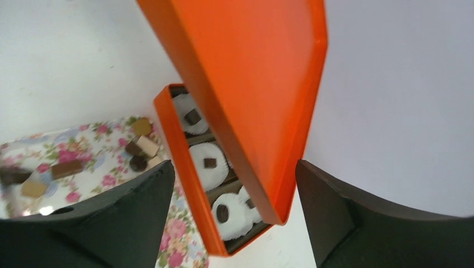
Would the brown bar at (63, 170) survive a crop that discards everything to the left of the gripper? no
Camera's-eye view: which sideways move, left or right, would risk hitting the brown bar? left
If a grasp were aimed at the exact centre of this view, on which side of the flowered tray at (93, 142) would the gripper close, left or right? right
